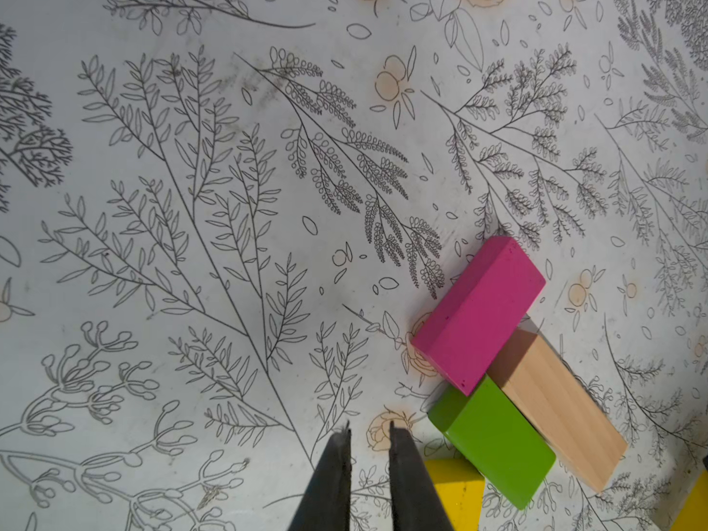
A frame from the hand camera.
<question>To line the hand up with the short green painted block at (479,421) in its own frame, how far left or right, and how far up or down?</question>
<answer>Move 5.1 cm right and 3.4 cm down.</answer>
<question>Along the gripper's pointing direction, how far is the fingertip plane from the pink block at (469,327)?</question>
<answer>Around 4.7 cm forward.</answer>
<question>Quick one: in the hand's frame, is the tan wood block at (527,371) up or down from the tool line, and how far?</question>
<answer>Move 2.1 cm down.</answer>
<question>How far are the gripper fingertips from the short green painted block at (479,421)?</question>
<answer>Roughly 7.0 cm.</answer>
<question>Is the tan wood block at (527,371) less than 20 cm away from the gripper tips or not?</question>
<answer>yes</answer>
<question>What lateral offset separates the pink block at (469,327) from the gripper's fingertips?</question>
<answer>4.5 cm right, roughly.</answer>
